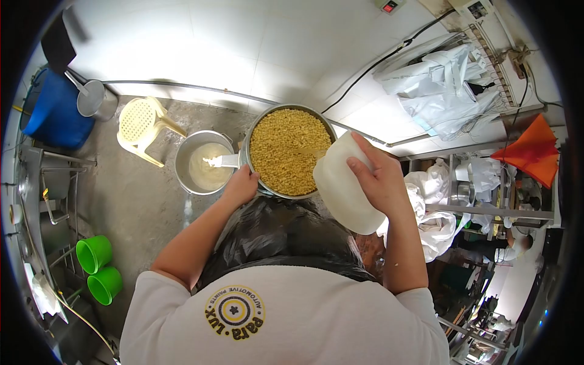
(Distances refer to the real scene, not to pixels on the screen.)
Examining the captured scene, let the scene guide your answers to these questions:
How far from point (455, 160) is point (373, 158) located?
1312mm

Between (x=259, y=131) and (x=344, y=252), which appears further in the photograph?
(x=259, y=131)

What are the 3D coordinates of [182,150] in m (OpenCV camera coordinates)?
(-0.642, -0.216, 0.999)

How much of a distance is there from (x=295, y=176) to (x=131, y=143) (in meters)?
0.963

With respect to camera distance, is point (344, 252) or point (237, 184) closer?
point (344, 252)

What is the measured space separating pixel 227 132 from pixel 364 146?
1315 mm

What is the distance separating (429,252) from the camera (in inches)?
45.60

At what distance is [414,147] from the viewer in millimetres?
1254

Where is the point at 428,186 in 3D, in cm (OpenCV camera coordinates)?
(111.4, 0.0, 117.5)

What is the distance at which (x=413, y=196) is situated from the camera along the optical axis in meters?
1.128

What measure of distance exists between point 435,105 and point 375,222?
61.9cm

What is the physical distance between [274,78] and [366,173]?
77.4 cm

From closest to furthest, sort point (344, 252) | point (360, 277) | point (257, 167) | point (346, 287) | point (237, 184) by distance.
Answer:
point (346, 287) → point (360, 277) → point (344, 252) → point (237, 184) → point (257, 167)

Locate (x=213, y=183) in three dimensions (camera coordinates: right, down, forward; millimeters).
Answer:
(-531, -17, 1270)

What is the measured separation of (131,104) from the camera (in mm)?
726

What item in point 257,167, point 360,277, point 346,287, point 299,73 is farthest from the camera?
point 299,73

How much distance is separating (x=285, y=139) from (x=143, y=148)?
33.24 inches

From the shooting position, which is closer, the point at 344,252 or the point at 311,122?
the point at 344,252

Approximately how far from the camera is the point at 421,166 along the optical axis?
1.388 metres

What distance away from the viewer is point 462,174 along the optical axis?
98.8 centimetres

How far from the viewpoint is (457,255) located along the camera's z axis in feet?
6.486

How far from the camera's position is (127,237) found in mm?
1159

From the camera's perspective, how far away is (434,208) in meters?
1.261
